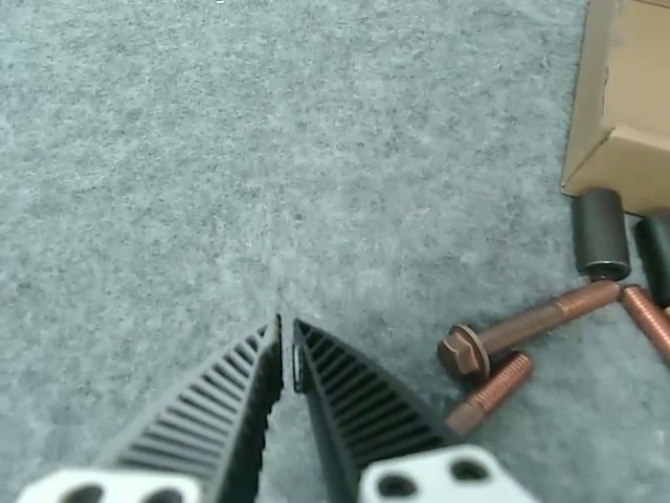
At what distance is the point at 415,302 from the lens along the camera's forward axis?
0.561 feet

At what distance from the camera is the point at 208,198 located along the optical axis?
193 mm

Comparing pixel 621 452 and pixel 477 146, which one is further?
pixel 477 146

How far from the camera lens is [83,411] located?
0.516ft

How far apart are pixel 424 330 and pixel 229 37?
17.2 cm

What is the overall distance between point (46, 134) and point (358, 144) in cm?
13.8

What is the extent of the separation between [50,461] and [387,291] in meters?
0.124

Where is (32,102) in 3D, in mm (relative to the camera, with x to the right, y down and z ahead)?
(-139, -71, 220)

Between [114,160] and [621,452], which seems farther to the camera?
[114,160]

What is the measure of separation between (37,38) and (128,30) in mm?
47

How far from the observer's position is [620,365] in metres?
0.160

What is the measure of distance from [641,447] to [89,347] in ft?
0.610

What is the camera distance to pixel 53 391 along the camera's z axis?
161mm

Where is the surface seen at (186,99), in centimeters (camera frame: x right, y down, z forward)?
(-6.7, -7.2, 21.7)

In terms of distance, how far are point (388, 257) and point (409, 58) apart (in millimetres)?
108

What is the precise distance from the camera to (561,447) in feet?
0.493

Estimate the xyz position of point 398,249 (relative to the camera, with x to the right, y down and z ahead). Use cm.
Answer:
(2.5, -0.2, 18.0)

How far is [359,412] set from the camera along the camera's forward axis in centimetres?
9.3

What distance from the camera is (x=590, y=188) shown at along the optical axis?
0.604ft

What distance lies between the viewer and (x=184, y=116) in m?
0.213
